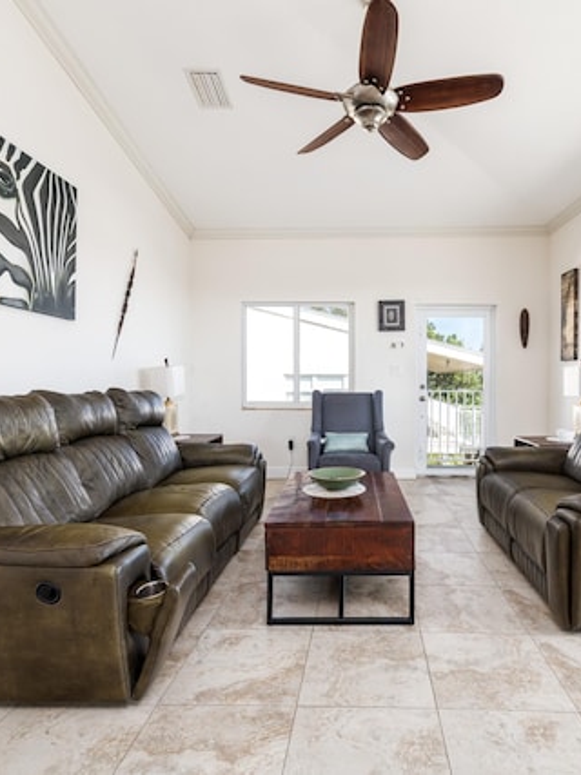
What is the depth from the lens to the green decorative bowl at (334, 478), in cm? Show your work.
Opposite edges: (309, 477), (365, 474)
True size across the line of sight ≈ 30.4 cm
Size in the image = √((365 - 309)² + (477 - 474)²) = 56 px
Focal length ≈ 500 px
Depth = focal length × true size / size in the image = 500 × 30.4 / 56 = 271.4 cm
